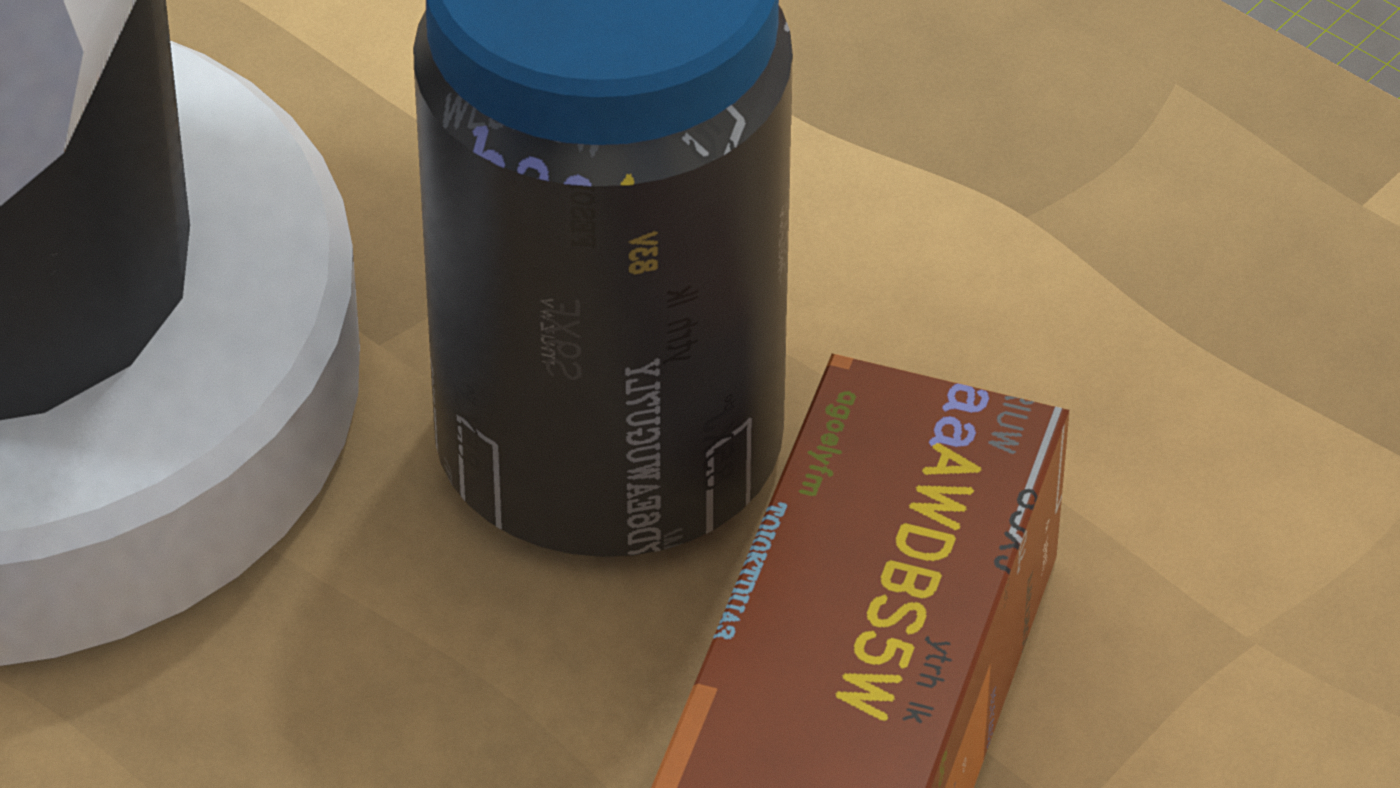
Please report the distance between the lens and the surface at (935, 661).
Depth: 31.7 inches.
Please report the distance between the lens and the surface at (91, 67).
Depth: 29.8 inches.
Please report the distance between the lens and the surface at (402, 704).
Depth: 33.5 inches.
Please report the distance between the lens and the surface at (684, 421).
Depth: 33.3 inches.
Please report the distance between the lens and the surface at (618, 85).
Depth: 30.9 inches.
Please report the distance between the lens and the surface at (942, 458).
Depth: 32.9 inches.
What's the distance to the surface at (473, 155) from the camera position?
Maybe 31.6 inches.
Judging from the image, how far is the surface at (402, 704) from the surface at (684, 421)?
The distance is about 2.8 inches.
